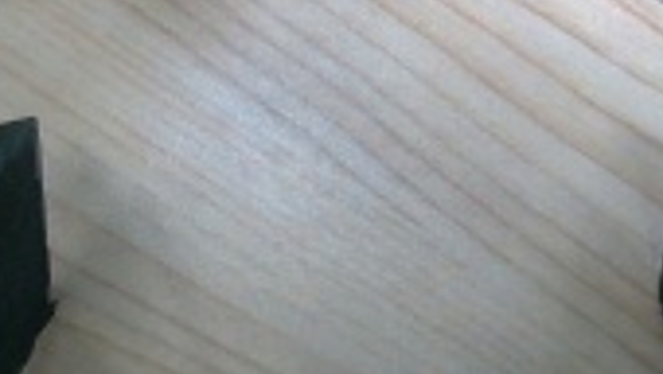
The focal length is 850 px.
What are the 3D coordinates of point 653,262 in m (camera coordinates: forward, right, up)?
(0.108, 0.039, -0.009)

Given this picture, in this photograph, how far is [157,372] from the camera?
0.100 metres

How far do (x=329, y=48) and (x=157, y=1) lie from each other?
2.6 centimetres

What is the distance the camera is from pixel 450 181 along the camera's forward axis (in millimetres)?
112

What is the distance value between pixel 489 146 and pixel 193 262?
42 mm

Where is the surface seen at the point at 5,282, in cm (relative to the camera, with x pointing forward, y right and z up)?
(7.9, -3.1, -0.9)

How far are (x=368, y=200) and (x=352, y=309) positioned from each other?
1.5 cm

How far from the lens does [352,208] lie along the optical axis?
0.110 meters

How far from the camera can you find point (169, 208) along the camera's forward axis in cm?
10.9

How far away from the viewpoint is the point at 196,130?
114 mm

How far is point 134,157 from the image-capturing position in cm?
11.2

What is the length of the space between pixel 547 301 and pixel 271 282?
0.034m

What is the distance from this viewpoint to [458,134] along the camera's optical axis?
0.377ft

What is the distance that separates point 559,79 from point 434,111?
18 mm

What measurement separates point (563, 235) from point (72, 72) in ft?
0.229

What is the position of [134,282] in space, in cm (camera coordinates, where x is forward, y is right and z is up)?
(10.5, -2.5, -1.2)

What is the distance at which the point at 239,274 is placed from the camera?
106mm

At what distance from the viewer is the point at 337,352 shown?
0.102 metres
